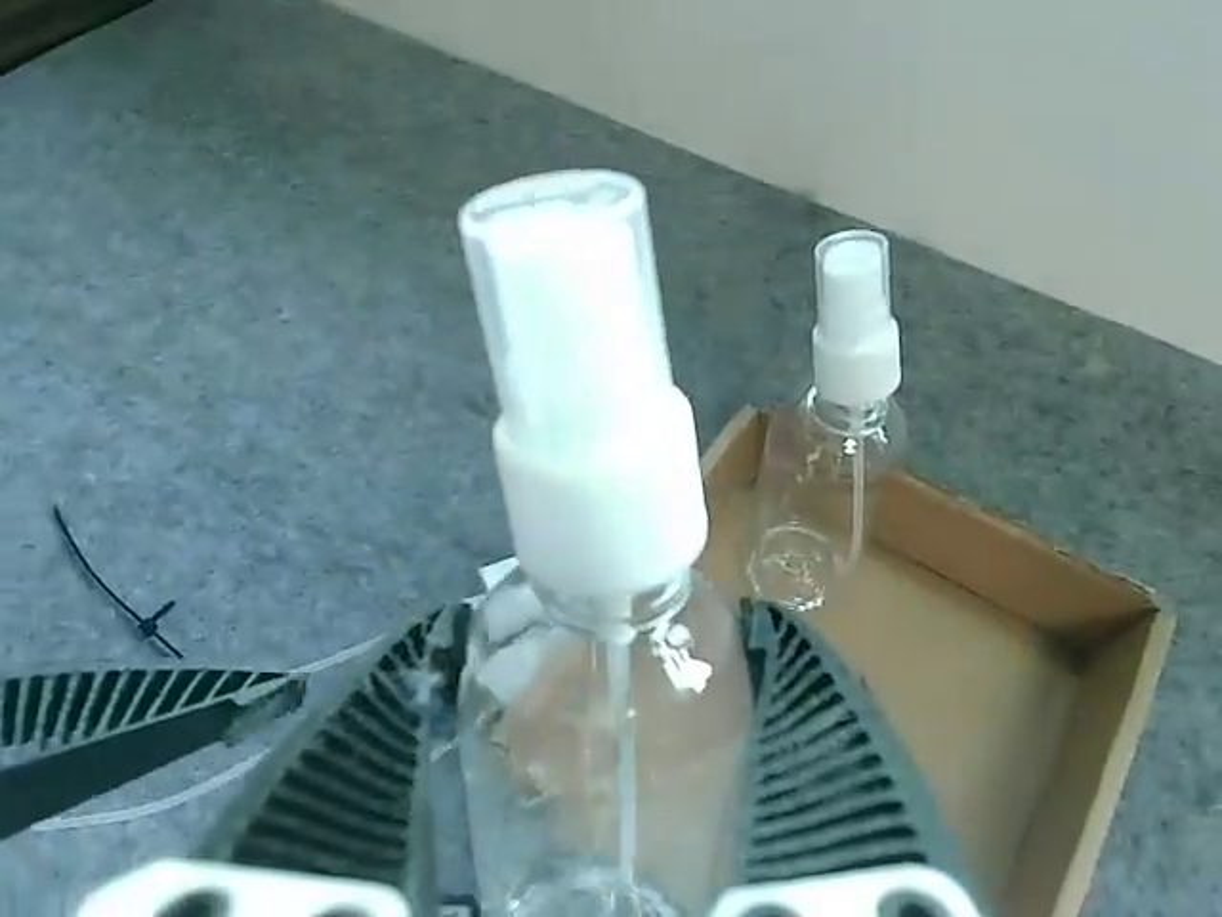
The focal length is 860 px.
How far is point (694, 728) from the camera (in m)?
0.102
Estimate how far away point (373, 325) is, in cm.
39.9
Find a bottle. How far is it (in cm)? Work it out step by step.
Location: (833, 444)
Edge pixels: (786, 408), (906, 440)
Span in the image = √((906 − 786)² + (440 − 408)²) = 124 px
Actual span ≈ 3.6 cm
Depth = focal length × actual span ÷ span in the image = 860 × 3.6 ÷ 124 = 25.0 cm
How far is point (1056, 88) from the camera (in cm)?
35.2
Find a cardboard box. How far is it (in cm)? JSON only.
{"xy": [1012, 658], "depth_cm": 30.0}
